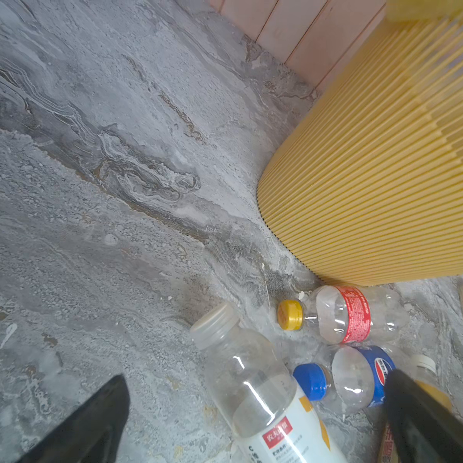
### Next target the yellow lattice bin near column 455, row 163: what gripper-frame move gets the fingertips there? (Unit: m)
Right by 0.13 metres, up by 0.05 metres and forward by 0.11 metres

